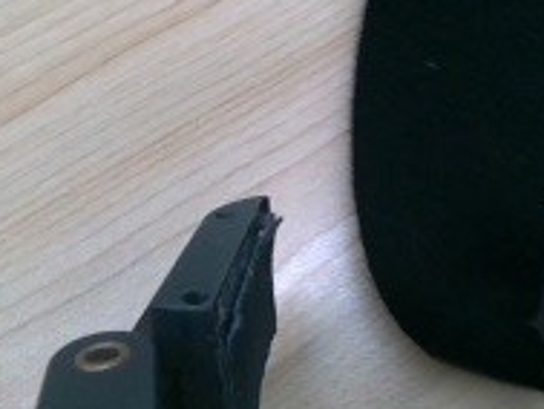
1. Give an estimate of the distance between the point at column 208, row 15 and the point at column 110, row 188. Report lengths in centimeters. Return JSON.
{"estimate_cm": 5.1}
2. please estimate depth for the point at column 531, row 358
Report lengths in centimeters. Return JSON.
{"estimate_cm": 10.5}
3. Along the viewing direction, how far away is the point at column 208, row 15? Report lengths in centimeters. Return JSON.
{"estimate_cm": 15.9}
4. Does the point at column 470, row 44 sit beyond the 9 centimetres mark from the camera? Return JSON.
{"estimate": true}
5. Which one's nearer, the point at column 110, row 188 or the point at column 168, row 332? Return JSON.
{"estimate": "point at column 168, row 332"}
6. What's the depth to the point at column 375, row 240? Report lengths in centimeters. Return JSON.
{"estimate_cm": 12.8}
